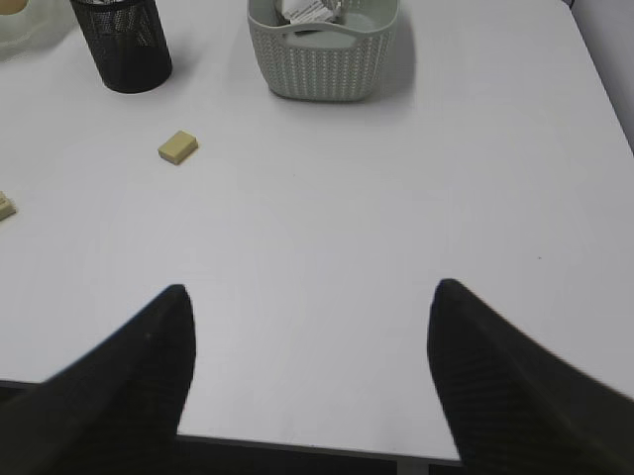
Q1. Give me the depth of the point at column 109, row 101. Measure in inches.
A1. 20.5 inches

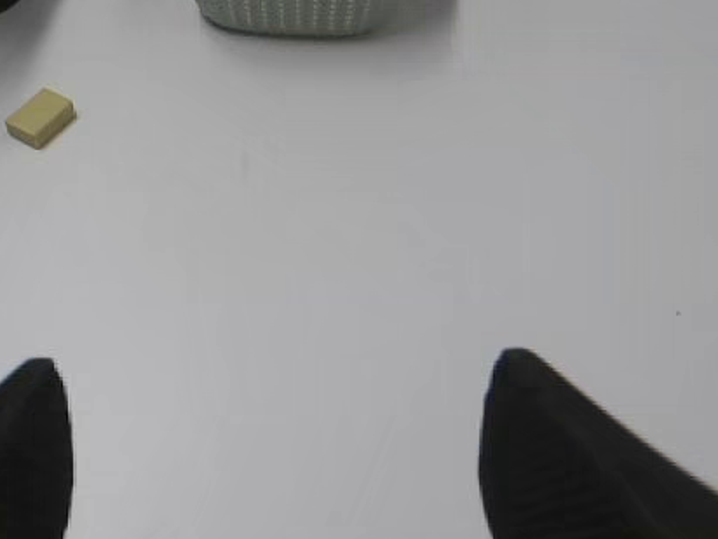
Q2. Give me the depth of the point at column 612, row 264. Measure in inches.
A2. 16.8 inches

